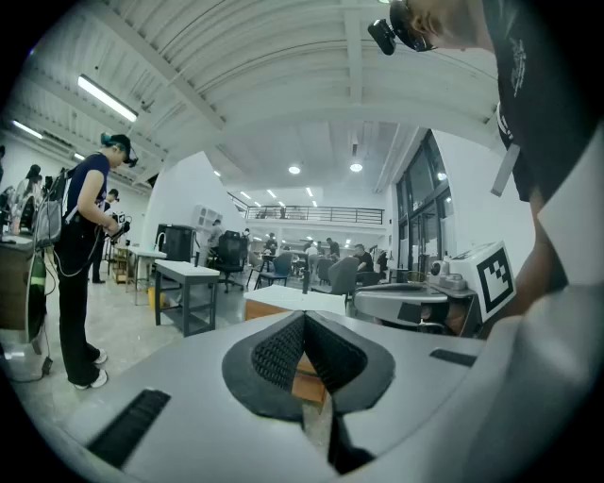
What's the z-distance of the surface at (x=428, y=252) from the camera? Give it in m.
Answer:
3.09
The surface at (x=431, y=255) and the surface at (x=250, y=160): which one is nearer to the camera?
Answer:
surface at (x=431, y=255)
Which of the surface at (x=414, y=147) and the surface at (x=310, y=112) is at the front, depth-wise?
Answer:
surface at (x=310, y=112)
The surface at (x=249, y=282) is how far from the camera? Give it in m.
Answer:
3.19
